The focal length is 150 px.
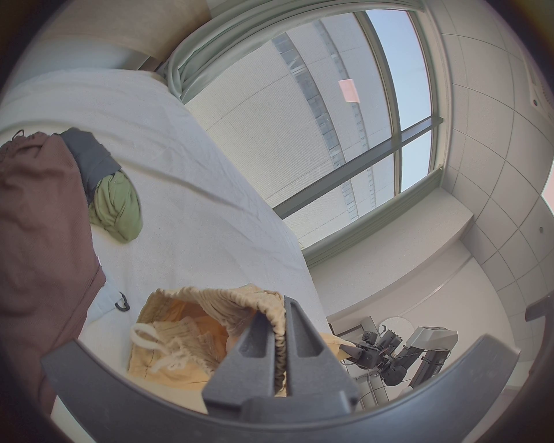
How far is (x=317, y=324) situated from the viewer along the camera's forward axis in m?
0.804

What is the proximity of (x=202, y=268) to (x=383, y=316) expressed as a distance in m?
2.691

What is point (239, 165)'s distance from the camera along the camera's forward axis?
1222mm

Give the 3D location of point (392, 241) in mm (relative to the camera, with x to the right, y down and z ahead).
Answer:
(1671, 290, 1792)

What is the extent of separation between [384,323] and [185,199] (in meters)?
2.873

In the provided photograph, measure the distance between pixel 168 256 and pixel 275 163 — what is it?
1.198m

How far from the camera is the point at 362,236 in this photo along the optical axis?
1972 millimetres

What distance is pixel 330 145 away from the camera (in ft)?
4.174

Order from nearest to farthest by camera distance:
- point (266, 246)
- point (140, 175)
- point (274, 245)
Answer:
1. point (140, 175)
2. point (266, 246)
3. point (274, 245)

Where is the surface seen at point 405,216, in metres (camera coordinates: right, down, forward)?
(1.990, -0.074, 1.855)

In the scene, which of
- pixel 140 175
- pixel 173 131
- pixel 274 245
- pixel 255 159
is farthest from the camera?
pixel 255 159

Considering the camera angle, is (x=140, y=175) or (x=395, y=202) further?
(x=395, y=202)

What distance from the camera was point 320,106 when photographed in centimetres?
101.2

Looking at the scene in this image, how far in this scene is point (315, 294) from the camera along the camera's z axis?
3.779 ft

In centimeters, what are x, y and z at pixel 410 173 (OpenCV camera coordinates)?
(192.7, -69.2, 162.4)

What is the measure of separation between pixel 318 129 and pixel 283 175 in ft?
1.726

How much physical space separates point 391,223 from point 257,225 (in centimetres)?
217.2

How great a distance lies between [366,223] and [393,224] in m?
0.592

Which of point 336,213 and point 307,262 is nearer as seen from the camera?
point 336,213

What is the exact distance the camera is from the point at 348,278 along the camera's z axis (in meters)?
1.869

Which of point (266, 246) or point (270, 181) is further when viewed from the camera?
point (270, 181)

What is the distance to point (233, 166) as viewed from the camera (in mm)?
1043

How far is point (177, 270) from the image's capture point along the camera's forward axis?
0.905ft
